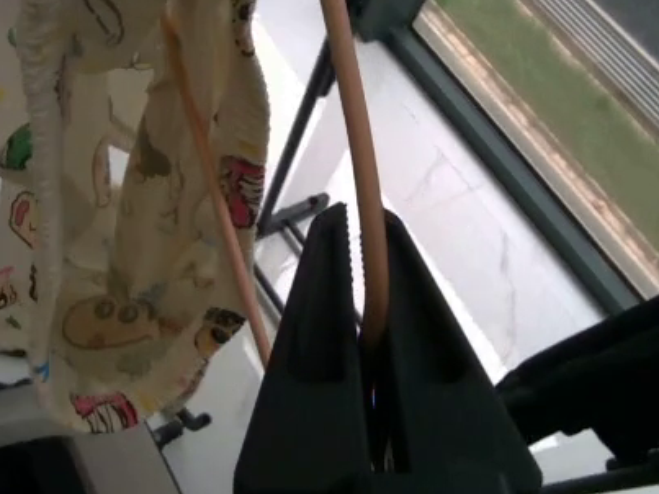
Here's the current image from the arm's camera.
### how far is it pixel 411,130 to pixel 632,291
Give it in centimeters.
61.2 cm

### Please report the distance between the lens and pixel 632,291. Give it in centimeters.
118.8 cm

### Guess how far pixel 484,255 is from the lens. Give it in centimeters.
117.2 cm

